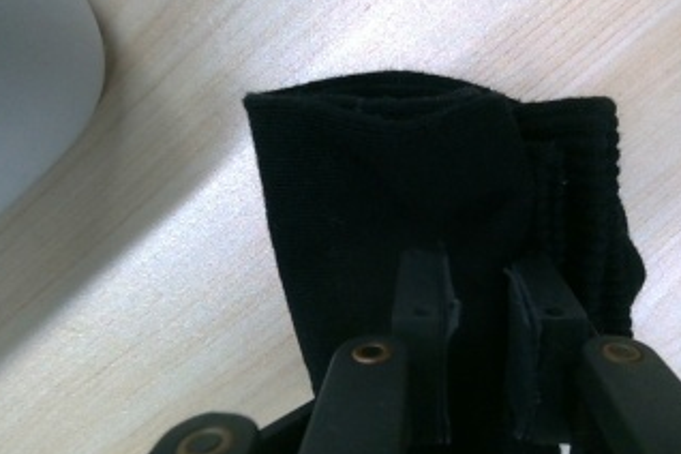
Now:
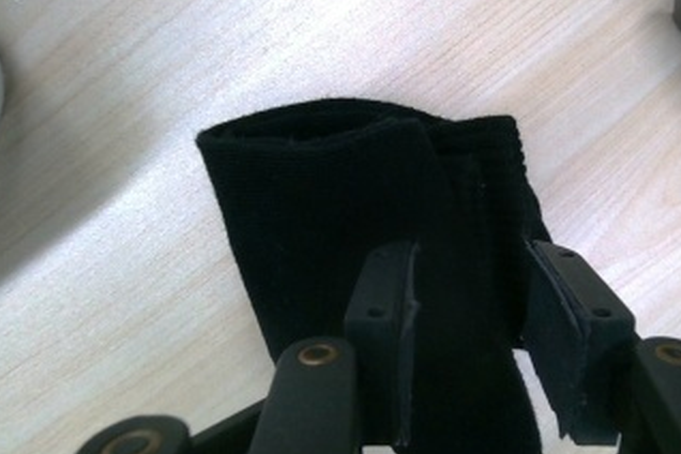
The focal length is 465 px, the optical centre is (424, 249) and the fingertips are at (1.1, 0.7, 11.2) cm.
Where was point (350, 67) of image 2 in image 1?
[461, 22]
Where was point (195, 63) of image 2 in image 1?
[293, 26]
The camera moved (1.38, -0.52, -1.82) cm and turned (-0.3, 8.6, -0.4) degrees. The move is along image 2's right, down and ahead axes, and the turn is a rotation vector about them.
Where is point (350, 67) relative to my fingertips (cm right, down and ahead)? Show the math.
Match in image 1: (461, 22)
Lens distortion: small
With the camera's turn undone = (461, 22) rotated by (0.3, -8.6, 0.4) degrees = (393, 19)
Parallax in y = 19 - 67 = -48 px
Pixels from centre = 19 - 249 = -230 px
Depth = (focal length × move down - pixels from centre × move ahead) / parallax = (465 × (-0.52) - (-230) × (-1.82)) / (-48) = (-241.8 - 418.6) / (-48) = -660.4 / (-48) = 13.8 cm
Right of the camera = (x - centre x) × depth / focal length = (350 - 424) × 13.8 / 465 = -2.2 cm
Down from the camera = (y - centre y) × depth / focal length = (67 - 249) × 13.8 / 465 = -5.4 cm
Offset = (right, down, depth) - fingertips = (-2.2, -5.4, 13.8) - (1.1, 0.7, 11.2) = (-3.3, -6.1, 2.6) cm
Would the fingertips close on that exact spot? no
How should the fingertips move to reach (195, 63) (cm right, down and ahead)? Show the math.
Match in image 1: (293, 26)
Lens distortion: small
With the camera's turn undone = (293, 26) rotated by (0.3, -8.6, 0.4) degrees = (215, 9)
Parallax in y = 9 - 63 = -54 px
Pixels from centre = 9 - 249 = -240 px
Depth = (focal length × move down - pixels from centre × move ahead) / parallax = (465 × (-0.52) - (-240) × (-1.82)) / (-54) = (-241.8 - 436.8) / (-54) = -678.6 / (-54) = 12.6 cm
Right of the camera = (x - centre x) × depth / focal length = (195 - 424) × 12.6 / 465 = -6.2 cm
Down from the camera = (y - centre y) × depth / focal length = (63 - 249) × 12.6 / 465 = -5.0 cm
Offset = (right, down, depth) - fingertips = (-6.2, -5.0, 12.6) - (1.1, 0.7, 11.2) = (-7.3, -5.7, 1.4) cm
Would the fingertips close on that exact spot? no
